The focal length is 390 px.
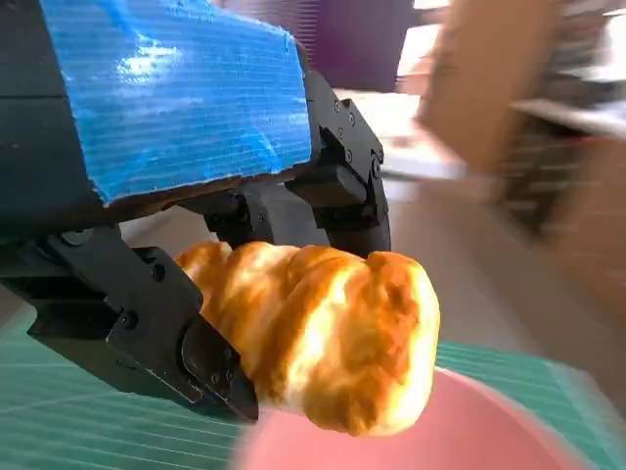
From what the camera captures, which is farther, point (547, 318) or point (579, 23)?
point (579, 23)

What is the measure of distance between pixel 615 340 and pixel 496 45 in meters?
2.62

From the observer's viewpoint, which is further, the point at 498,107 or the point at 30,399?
the point at 498,107

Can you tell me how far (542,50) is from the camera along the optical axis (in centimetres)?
319.0

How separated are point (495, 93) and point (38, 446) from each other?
3.97 m

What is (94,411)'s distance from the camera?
0.965 ft

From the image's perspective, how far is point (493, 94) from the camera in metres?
3.46

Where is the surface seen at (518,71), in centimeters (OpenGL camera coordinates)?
(180.5, 144.0, -331.0)

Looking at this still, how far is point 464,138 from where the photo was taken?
12.209 ft

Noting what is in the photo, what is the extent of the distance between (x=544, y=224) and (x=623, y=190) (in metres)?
0.63

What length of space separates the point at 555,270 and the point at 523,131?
1318 mm

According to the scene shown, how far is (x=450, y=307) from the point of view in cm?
187.4

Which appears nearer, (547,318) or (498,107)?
(547,318)

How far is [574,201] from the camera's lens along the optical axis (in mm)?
2399

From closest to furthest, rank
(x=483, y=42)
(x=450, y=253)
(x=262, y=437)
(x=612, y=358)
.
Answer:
(x=262, y=437), (x=612, y=358), (x=450, y=253), (x=483, y=42)

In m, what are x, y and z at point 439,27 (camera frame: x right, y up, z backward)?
(1.148, 1.879, -3.414)

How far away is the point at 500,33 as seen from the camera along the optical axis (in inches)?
128.28

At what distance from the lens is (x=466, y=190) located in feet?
12.30

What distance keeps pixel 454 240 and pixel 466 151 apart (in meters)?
1.54

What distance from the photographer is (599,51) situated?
2.77 meters

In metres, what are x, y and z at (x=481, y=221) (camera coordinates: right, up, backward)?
(1.345, 0.124, -3.025)

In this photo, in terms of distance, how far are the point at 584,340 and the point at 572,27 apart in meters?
2.55

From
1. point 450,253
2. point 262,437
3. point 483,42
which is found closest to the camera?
point 262,437
